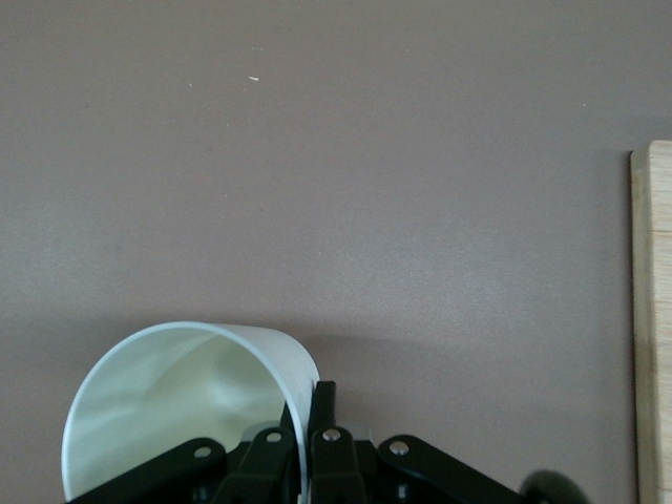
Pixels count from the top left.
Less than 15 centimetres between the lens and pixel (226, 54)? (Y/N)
N
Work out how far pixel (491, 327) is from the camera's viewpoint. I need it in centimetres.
approximately 22 centimetres
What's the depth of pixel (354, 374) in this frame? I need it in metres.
approximately 0.22 metres
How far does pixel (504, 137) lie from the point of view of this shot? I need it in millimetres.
approximately 238 millimetres
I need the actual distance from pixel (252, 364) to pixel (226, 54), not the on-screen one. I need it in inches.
approximately 7 inches
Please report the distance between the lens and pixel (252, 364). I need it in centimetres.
approximately 20 centimetres
